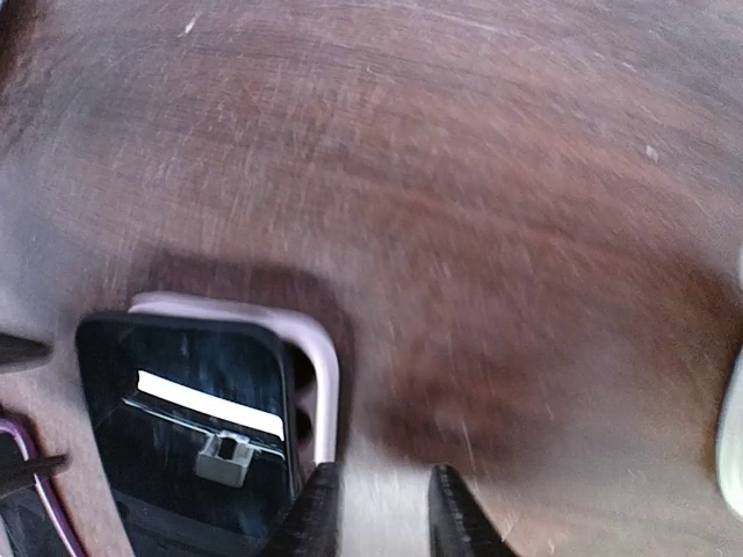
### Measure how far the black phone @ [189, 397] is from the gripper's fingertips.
About 0.061 m straight-line.

